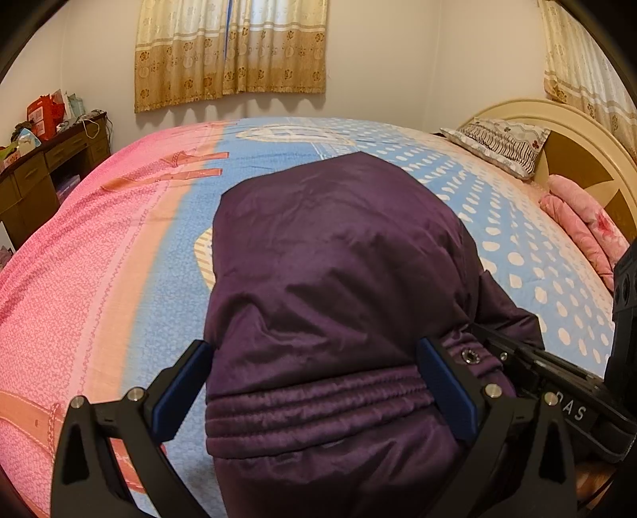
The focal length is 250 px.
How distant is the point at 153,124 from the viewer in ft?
4.14

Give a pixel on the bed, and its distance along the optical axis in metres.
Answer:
[120,247], 0.241 metres

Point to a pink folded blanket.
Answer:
(585, 227)

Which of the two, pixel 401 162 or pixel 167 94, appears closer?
pixel 401 162

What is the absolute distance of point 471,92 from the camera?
979 mm

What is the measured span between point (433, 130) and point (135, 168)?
1930mm

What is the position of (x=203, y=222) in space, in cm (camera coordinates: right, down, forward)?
(-13.9, -6.4, 28.9)

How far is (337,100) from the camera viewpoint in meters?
1.43

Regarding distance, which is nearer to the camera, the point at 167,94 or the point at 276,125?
the point at 276,125

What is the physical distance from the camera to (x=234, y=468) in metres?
0.07

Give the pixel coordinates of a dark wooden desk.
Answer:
(48, 167)

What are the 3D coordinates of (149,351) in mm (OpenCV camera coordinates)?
(-128, 63, 156)

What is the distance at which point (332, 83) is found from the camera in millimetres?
1332

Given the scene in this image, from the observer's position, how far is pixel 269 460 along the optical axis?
0.07 m

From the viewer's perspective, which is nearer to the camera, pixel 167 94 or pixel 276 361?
pixel 276 361

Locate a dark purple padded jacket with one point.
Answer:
(339, 259)

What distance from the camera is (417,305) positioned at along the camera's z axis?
0.10 meters

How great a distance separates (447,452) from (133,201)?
1.574ft

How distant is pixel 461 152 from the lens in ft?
2.68

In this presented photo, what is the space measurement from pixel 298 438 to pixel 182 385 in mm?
48

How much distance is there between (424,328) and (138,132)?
6.799ft

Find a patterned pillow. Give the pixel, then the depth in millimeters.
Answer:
(498, 144), 787 millimeters
